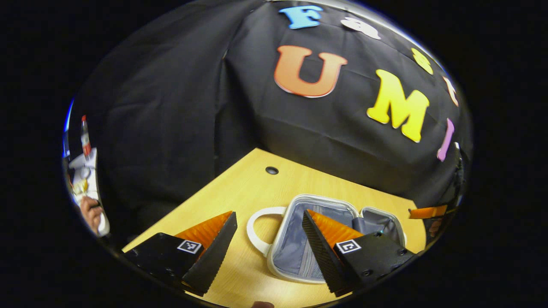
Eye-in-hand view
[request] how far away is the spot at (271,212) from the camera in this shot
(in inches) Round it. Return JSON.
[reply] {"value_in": 11}
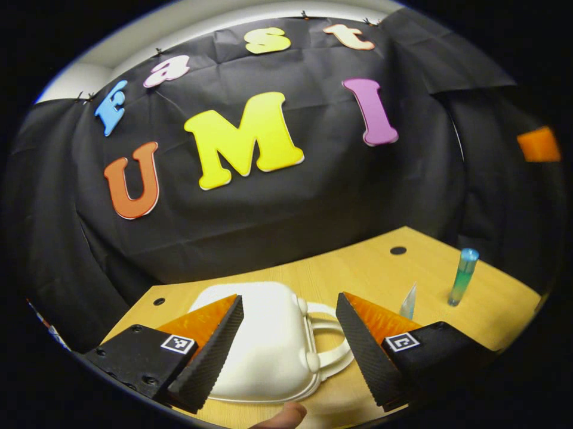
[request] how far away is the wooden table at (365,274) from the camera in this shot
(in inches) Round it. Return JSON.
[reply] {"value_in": 16}
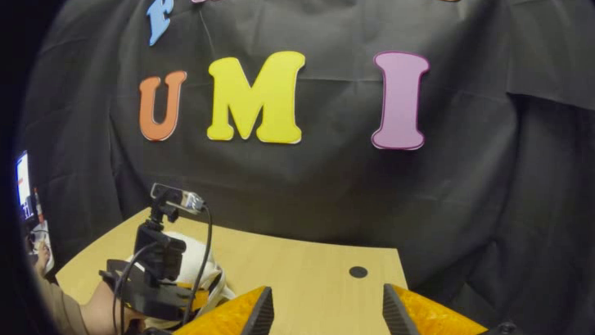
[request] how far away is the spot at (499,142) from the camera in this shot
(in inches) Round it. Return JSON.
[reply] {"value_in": 28}
